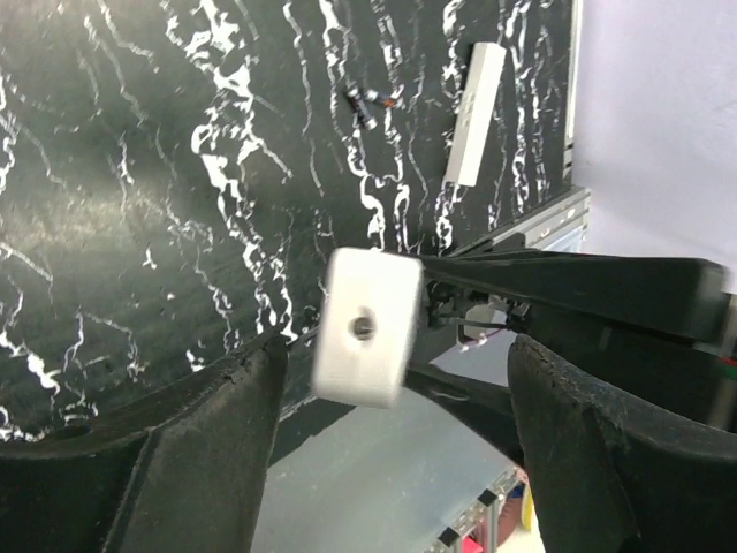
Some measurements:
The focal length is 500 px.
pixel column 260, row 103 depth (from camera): 40.2 centimetres
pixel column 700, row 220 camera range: 67.9 centimetres
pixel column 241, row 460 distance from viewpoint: 10.7 centimetres
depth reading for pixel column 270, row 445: 12.8 centimetres
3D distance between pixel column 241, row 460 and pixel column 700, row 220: 77.3 centimetres
